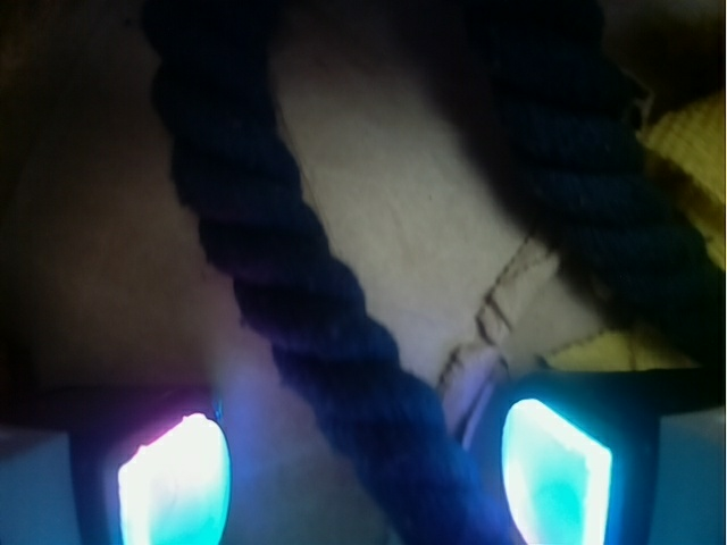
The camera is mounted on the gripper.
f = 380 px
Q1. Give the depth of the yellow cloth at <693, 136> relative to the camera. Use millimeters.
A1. Its depth is about 56 mm.

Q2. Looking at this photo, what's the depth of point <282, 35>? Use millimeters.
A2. 66 mm, roughly.

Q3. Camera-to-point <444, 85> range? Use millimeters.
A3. Roughly 69 mm from the viewpoint.

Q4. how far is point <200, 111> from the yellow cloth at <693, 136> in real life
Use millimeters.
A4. approx 81 mm

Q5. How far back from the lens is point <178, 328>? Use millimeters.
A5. Maybe 69 mm.

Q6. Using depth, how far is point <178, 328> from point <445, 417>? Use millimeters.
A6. Best guess: 53 mm.

